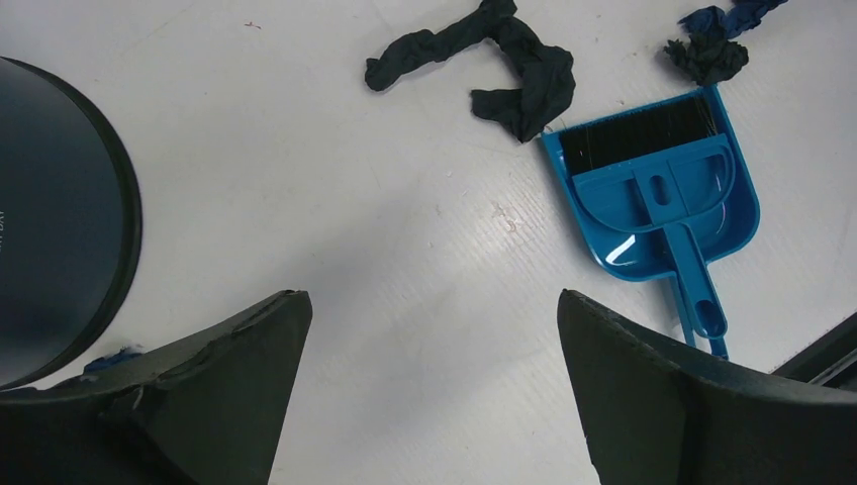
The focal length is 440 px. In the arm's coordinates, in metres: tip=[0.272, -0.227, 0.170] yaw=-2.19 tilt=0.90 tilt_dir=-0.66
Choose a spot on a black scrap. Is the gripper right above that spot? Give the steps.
Black scrap: pixel (547, 79)
Spot straight below the gripper: (429, 279)
Offset right in the picture ≈ 0.077 m
Offset up in the picture ≈ 0.132 m
Picture right, in the arm's axes = (cos(yaw), sin(yaw)) = (cos(-2.19), sin(-2.19)) = (-0.580, -0.814)
Picture up, in the arm's axes = (-sin(yaw), cos(yaw)) = (0.814, -0.580)
Move = offset right * picture right + offset up * picture up = 0.077 * (-0.580, -0.814) + 0.132 * (0.814, -0.580) = (0.063, -0.139) m
Goal = tip + move = (0.272, -0.227) + (0.063, -0.139) = (0.335, -0.366) m
Distance to move = sqrt(0.063^2 + (-0.139)^2) = 0.153 m
Lined up (within 0.02 m)? 0.153 >= 0.02, so no
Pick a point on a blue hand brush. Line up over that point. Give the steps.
Blue hand brush: pixel (657, 192)
Spot straight below the gripper: (429, 279)
Offset right in the picture ≈ 0.151 m
Offset up in the picture ≈ 0.059 m
Picture right, in the arm's axes = (cos(yaw), sin(yaw)) = (cos(-2.19), sin(-2.19)) = (-0.580, -0.814)
Picture up, in the arm's axes = (-sin(yaw), cos(yaw)) = (0.814, -0.580)
Move = offset right * picture right + offset up * picture up = 0.151 * (-0.580, -0.814) + 0.059 * (0.814, -0.580) = (-0.040, -0.157) m
Goal = tip + move = (0.272, -0.227) + (-0.040, -0.157) = (0.232, -0.384) m
Distance to move = sqrt((-0.040)^2 + (-0.157)^2) = 0.162 m
Lined up before the move (within 0.02 m)? 0.162 >= 0.02, so no
